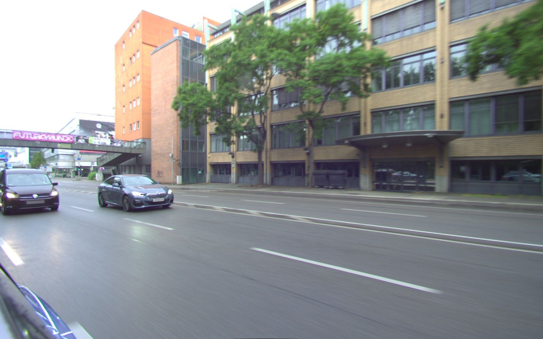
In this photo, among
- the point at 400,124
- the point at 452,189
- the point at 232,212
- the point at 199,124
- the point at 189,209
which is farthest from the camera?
the point at 199,124

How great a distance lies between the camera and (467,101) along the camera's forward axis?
20250 millimetres

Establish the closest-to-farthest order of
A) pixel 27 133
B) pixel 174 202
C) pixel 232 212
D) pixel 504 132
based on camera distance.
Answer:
pixel 232 212 < pixel 174 202 < pixel 504 132 < pixel 27 133

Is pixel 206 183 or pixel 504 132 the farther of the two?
pixel 206 183

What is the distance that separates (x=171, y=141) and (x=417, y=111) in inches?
1167

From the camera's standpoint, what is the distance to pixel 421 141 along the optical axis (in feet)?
71.6

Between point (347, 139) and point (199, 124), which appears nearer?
point (347, 139)

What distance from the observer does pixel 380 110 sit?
24.4 meters

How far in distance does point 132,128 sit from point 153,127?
11207mm

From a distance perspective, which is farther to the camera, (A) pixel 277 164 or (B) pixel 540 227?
(A) pixel 277 164

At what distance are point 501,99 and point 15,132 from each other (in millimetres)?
45446

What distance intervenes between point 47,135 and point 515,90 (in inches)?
1769

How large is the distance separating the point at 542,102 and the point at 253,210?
64.7 ft

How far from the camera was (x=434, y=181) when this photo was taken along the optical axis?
71.8ft

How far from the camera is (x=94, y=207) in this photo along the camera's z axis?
12755mm

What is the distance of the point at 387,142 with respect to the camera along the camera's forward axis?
72.9 feet

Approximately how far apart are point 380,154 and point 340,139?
4.52m

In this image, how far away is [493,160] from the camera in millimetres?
19712

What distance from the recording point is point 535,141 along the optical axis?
17662 mm

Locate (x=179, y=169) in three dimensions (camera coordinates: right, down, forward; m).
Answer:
(-11.82, 0.08, 37.79)

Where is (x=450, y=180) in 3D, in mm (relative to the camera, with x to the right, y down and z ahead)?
(13625, 871, 20969)

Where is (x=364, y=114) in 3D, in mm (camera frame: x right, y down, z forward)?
(8651, -4688, 25017)

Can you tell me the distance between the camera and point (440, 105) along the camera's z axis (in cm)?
2106
